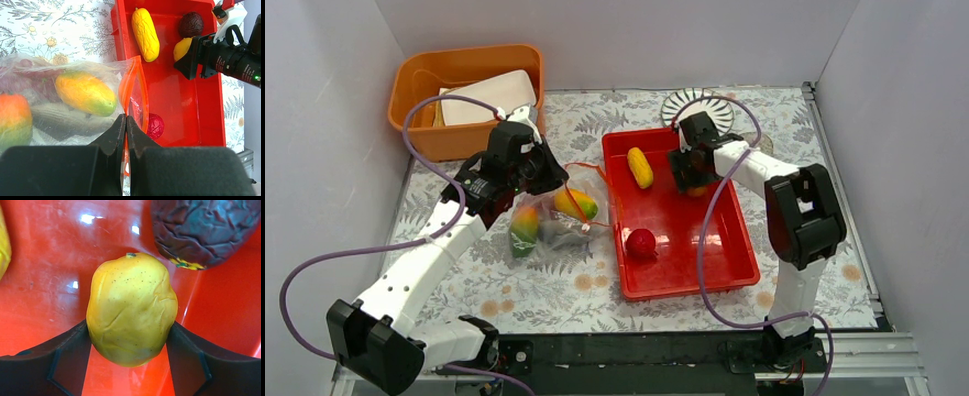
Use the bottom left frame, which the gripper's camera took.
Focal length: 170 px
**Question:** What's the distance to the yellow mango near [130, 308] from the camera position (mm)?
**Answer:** 100 millimetres.

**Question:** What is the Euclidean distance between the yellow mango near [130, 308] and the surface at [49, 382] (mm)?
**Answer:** 54 millimetres.

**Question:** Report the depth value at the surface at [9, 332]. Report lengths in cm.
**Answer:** 15.9 centimetres.

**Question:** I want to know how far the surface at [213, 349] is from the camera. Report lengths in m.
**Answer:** 0.080 metres.

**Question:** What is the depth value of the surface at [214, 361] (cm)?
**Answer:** 6.1 centimetres.

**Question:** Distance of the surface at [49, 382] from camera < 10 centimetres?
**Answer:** Yes.

